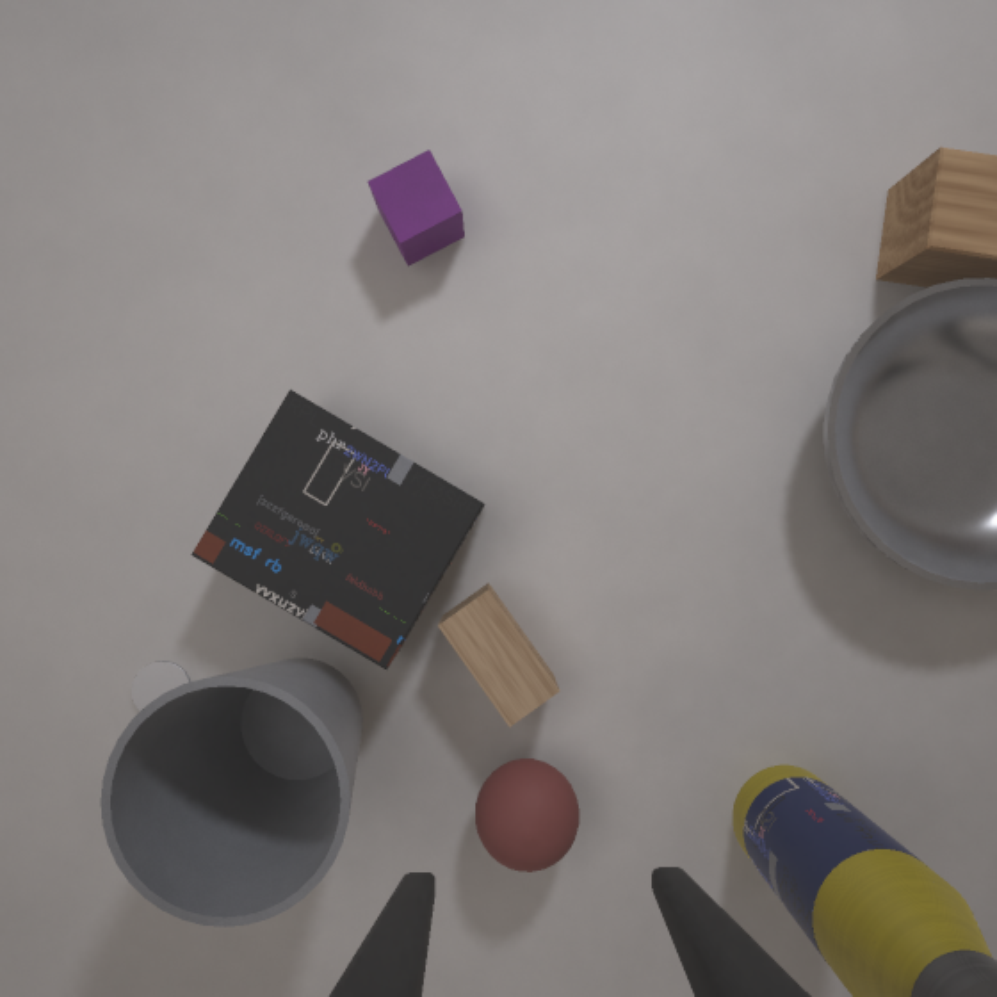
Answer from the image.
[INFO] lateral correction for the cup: left
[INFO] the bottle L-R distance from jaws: right 10.4cm
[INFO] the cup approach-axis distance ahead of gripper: 15.0cm
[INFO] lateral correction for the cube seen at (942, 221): right 16.6cm
